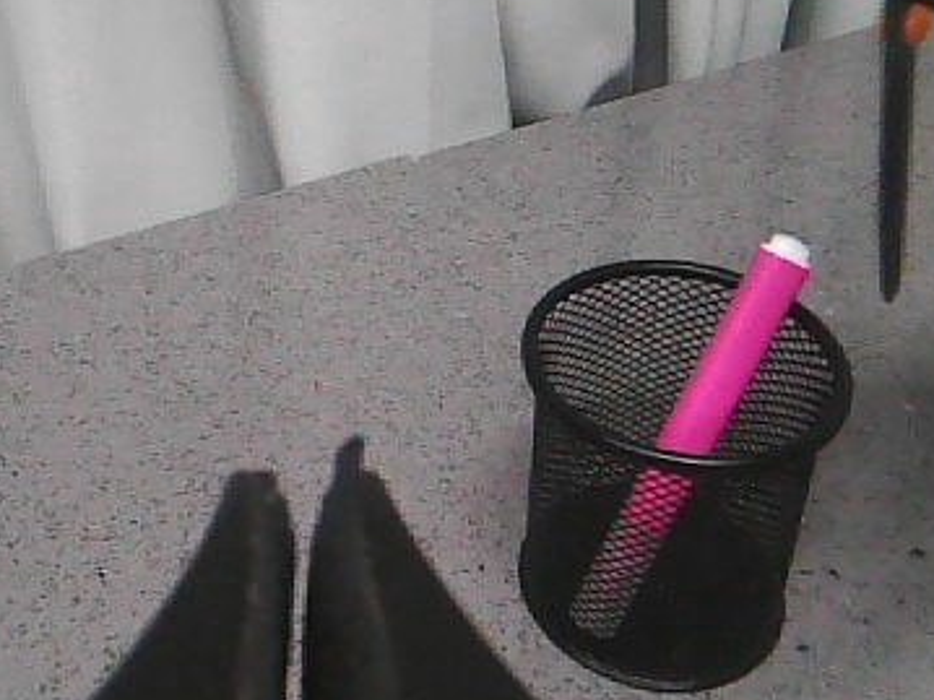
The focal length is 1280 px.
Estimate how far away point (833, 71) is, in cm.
69.9
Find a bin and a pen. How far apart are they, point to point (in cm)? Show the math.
Bin: pixel (612, 521), depth ≈ 35.9 cm
Pen: pixel (719, 368), depth ≈ 36.6 cm
Offset in the image plane ≈ 5.3 cm
Depth offset = 36.6 - 35.9 = 0.7 cm
Straight-line distance = √(offset in the image plane² + depth offset²) = √(5.3² + 0.7²) = 5.3 cm
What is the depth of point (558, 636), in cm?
39.6
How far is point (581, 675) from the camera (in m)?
0.387
